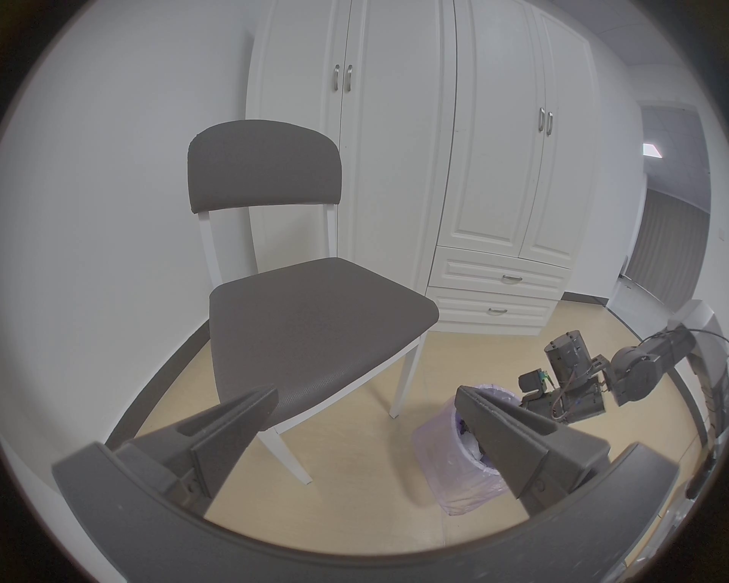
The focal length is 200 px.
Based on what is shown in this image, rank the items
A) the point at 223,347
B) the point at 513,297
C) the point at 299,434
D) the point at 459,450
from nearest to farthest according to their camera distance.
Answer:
the point at 223,347 < the point at 459,450 < the point at 299,434 < the point at 513,297

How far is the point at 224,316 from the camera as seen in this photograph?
0.300 metres

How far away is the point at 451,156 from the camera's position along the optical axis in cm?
58.3

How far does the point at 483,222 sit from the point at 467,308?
0.411 metres

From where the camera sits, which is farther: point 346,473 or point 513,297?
point 513,297

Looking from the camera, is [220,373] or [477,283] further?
[477,283]

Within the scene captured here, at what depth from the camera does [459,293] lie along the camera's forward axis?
2.785 feet

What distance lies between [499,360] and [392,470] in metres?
0.695

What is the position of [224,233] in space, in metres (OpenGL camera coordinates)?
(-0.701, 0.299, -0.849)

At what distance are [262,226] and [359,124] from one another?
0.552 m

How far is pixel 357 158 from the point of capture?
61.9 centimetres

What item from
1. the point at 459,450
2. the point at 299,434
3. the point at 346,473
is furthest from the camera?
the point at 299,434

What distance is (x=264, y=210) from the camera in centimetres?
72.8

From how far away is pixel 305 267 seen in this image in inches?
19.65

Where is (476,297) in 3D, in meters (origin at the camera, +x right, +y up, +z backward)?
(0.531, -0.024, -0.848)

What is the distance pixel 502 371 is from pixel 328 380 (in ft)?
2.879

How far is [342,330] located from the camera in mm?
295

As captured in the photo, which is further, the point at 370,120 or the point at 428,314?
the point at 370,120

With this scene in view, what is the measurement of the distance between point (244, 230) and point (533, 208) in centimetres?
144.0

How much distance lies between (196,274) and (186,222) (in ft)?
0.757

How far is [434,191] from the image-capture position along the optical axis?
0.654 m

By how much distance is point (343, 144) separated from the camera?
59.6 centimetres

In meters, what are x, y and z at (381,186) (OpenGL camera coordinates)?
(0.065, 0.385, -0.665)
